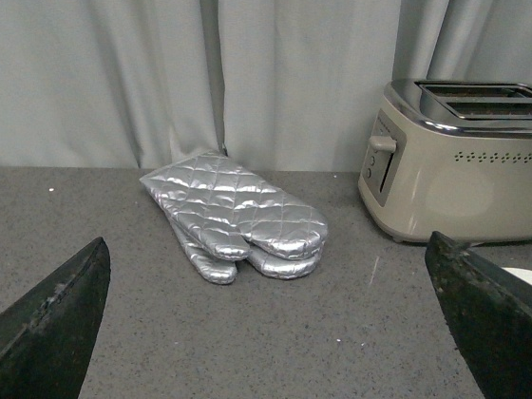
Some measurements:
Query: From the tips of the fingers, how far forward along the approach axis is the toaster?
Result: 30.8 centimetres
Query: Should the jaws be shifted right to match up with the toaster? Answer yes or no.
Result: yes
